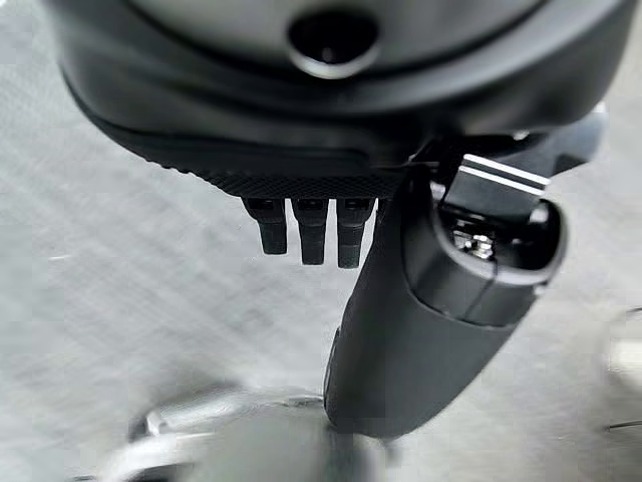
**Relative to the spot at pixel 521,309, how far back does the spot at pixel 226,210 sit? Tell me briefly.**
24.1 inches farther.

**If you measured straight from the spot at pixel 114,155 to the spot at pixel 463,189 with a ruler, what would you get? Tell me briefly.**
31.4 inches

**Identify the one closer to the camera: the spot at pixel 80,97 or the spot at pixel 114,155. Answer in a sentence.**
The spot at pixel 80,97 is closest.

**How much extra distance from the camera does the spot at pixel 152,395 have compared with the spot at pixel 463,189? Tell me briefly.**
21.2 inches farther.

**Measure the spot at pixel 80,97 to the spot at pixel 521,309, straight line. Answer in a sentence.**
I'd say 3.7 inches.

